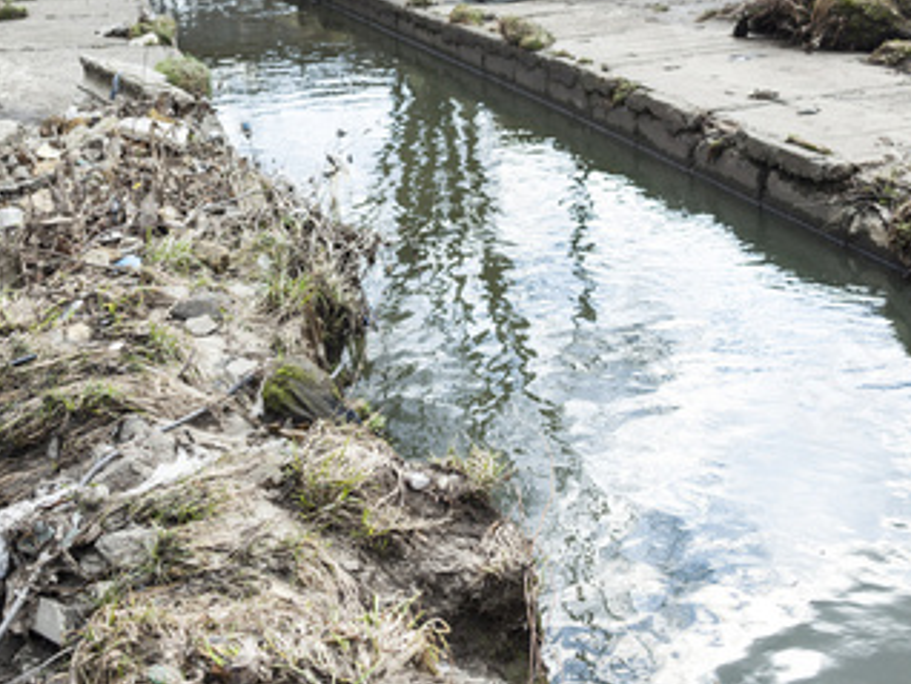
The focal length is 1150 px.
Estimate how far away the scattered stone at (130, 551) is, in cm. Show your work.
Edge pixels: (99, 554), (159, 536)
True size: about 15.1 cm
Apparent size = sqrt((159 - 99)^2 + (554 - 536)^2) = 63 px
Depth = focal length * true size / apparent size = 1150 * 15.1 / 63 = 275.6 cm
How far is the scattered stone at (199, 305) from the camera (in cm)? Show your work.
Edge pixels: (171, 307), (228, 305)
True size: about 21.2 cm
Apparent size = sqrt((228 - 171)^2 + (307 - 305)^2) = 57 px
Depth = focal length * true size / apparent size = 1150 * 21.2 / 57 = 427.7 cm
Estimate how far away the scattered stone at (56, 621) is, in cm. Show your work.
Edge pixels: (32, 610), (75, 630)
True size: about 10.6 cm
Apparent size = sqrt((75 - 32)^2 + (630 - 610)^2) = 47 px
Depth = focal length * true size / apparent size = 1150 * 10.6 / 47 = 259.4 cm
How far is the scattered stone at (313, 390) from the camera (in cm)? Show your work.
Edge pixels: (264, 413), (354, 413)
True size: about 28.8 cm
Apparent size = 354 - 264 = 90 px
Depth = focal length * true size / apparent size = 1150 * 28.8 / 90 = 368.0 cm
